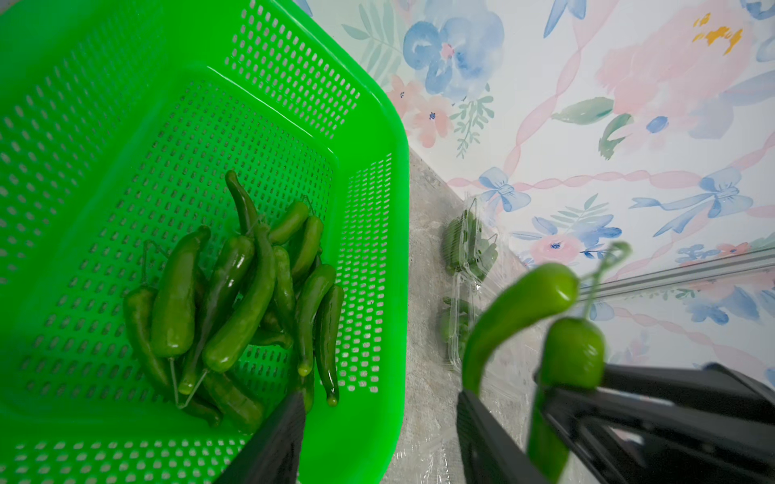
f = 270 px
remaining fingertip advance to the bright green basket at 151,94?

In the gripper's forward direction, the gap from the tips to the bright green basket at 151,94 measures 19.9 cm.

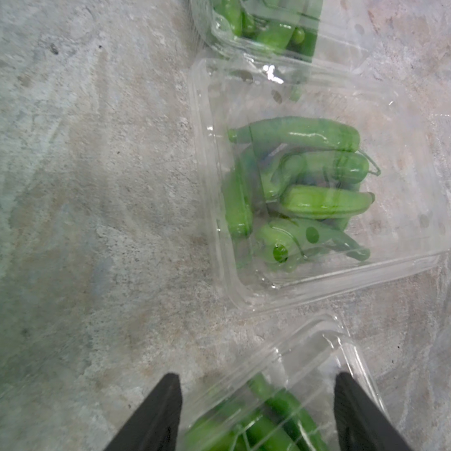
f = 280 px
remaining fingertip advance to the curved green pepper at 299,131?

In the gripper's forward direction, the gap from the tips to the curved green pepper at 299,131 measures 13.6 cm.

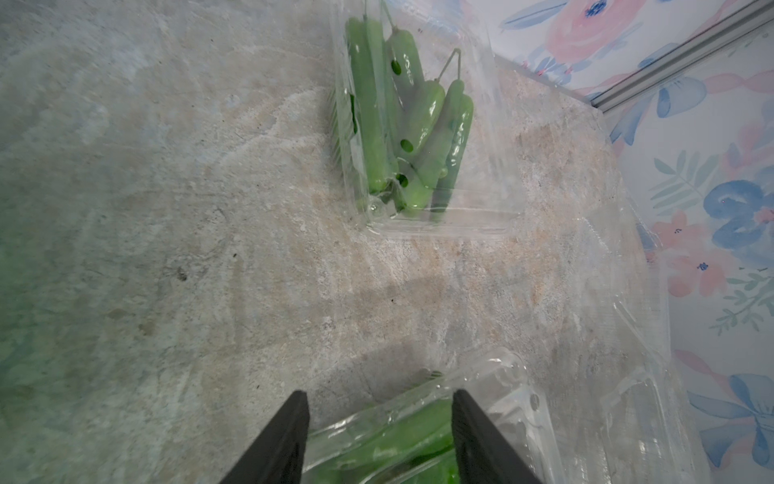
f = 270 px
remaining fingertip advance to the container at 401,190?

In the gripper's forward direction, the gap from the tips to the container at 401,190 measures 7.3 cm.

